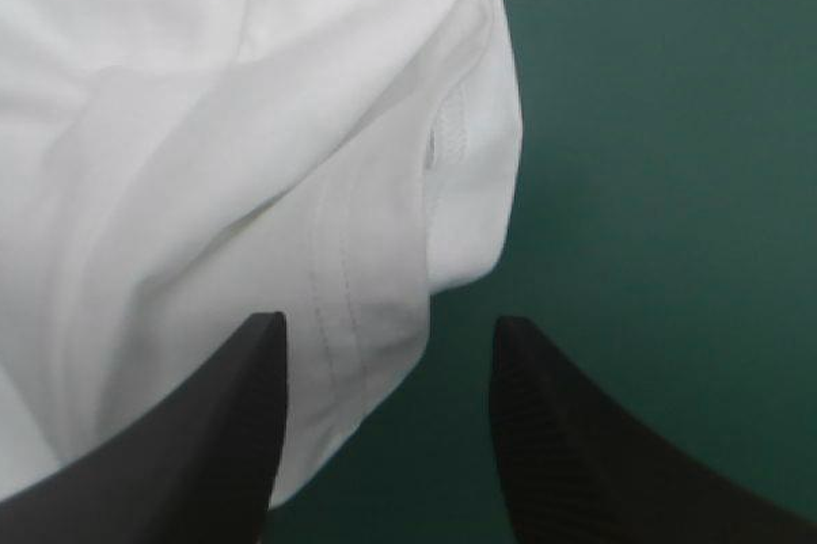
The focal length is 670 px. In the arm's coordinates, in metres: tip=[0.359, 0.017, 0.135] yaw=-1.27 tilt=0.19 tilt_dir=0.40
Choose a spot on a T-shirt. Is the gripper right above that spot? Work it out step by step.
T-shirt: at (220, 98)
Spot straight below the gripper: (390, 272)
Error right in the picture ≈ -0.044 m
Error up in the picture ≈ 0.045 m
Picture right, in the arm's axes = (cos(yaw), sin(yaw)) = (cos(-1.27), sin(-1.27)) = (0.296, -0.955)
Picture up, in the arm's axes = (-sin(yaw), cos(yaw)) = (0.955, 0.296)
Move = error right × picture right + error up × picture up = -0.044 × (0.296, -0.955) + 0.045 × (0.955, 0.296) = (0.030, 0.055) m
Target = tip + move = (0.359, 0.017) + (0.030, 0.055) = (0.389, 0.072) m
Length of the move = √(0.030² + 0.055²) = 0.063 m
Lined up (within 0.02 m)? 0.063 ≥ 0.02, so no
